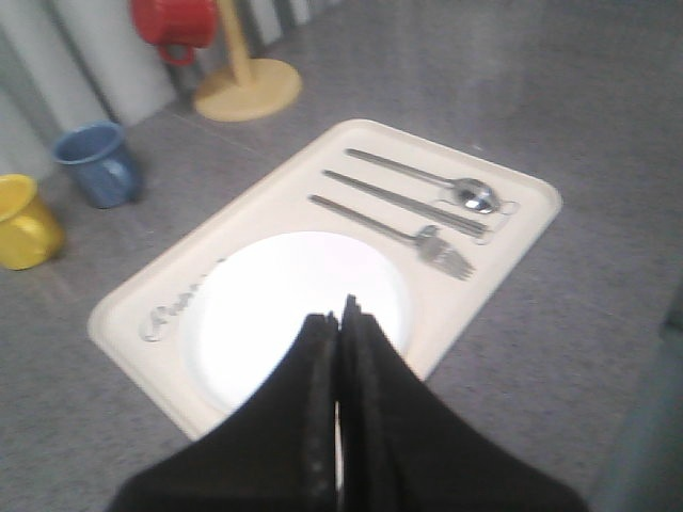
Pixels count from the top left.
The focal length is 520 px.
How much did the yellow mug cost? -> Can't tell from the photo.
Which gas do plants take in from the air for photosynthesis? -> Carbon dioxide.
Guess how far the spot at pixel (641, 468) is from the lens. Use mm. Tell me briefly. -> Roughly 324mm.
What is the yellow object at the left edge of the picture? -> It is a yellow mug.
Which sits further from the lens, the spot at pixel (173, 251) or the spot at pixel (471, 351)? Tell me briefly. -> My answer is the spot at pixel (173, 251).
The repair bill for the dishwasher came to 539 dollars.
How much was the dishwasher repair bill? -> The dishwasher repair bill was 539 dollars.
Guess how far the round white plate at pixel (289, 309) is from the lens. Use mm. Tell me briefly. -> Around 436mm.
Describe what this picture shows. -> A dark gripper reaches over a cream tray holding a white plate and cutlery on a dark grey surface, with colourful mugs and a wooden stand behind it.
